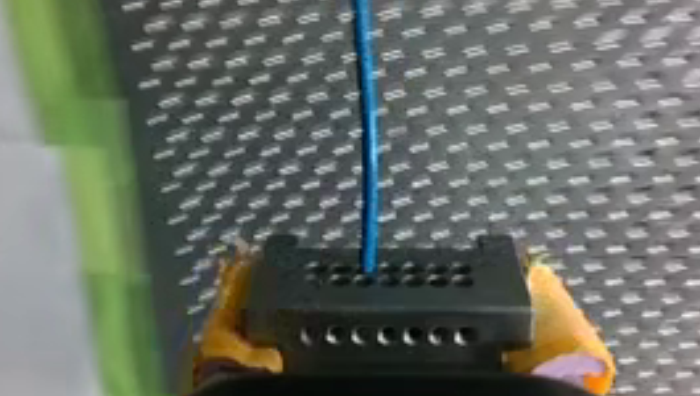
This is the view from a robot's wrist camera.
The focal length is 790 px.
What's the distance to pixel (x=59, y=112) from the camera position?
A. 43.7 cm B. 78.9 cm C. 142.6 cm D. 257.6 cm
A
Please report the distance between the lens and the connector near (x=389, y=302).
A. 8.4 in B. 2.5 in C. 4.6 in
C
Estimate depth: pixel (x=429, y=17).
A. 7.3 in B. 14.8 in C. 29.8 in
B
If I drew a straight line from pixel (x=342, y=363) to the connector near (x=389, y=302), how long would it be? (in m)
0.012 m.
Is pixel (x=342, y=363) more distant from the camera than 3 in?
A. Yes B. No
A
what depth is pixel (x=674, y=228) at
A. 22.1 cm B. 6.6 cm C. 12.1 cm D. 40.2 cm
D
